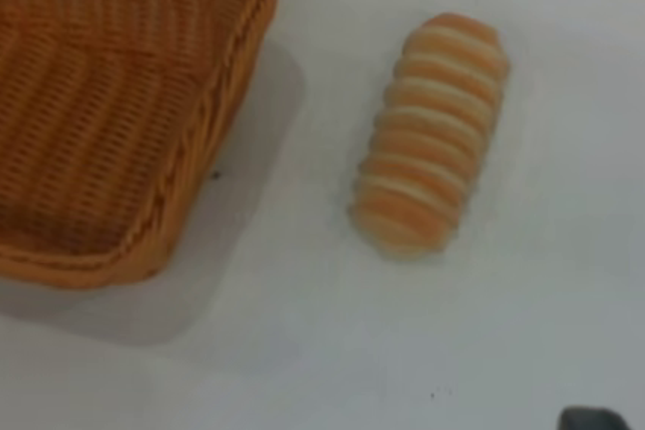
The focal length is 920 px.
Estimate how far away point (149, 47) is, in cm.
55.4
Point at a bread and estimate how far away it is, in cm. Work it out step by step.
Pixel: (430, 134)
Endpoints: (375, 118), (486, 155)
Size in the image = sqrt((486 - 375)**2 + (155 - 118)**2) = 117 px
True size ~ 6.5 cm
Distance = focal length * true size / size in the image = 920 * 6.5 / 117 = 51.1 cm
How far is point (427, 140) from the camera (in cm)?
49.2
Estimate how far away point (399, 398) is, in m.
0.479
